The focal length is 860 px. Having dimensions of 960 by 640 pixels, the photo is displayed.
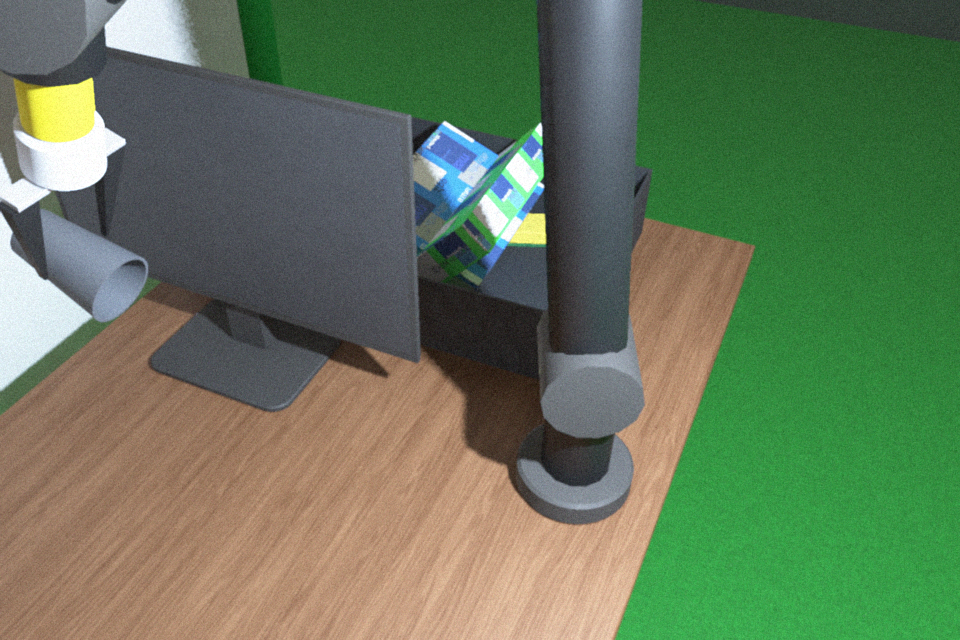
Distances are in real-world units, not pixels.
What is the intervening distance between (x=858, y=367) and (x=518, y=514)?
158.6 cm

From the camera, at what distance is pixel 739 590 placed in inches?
69.09

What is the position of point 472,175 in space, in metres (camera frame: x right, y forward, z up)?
(-0.012, 1.344, 0.226)

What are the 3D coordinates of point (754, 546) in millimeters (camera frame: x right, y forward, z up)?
(586, 1836, -484)

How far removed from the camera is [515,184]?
123.4 centimetres

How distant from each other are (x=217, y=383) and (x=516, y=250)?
0.52 m

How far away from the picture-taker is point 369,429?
1093 mm

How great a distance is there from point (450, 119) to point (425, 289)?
7.340 feet

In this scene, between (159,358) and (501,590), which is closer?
(501,590)

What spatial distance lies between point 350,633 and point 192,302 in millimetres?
603

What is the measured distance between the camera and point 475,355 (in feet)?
3.89

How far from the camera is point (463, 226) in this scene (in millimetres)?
1127

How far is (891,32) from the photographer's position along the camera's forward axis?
13.033 feet

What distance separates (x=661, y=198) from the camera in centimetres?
286.8

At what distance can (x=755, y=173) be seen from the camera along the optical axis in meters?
3.00

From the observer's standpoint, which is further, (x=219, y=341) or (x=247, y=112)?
(x=219, y=341)

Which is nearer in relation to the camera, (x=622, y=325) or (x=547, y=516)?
(x=622, y=325)

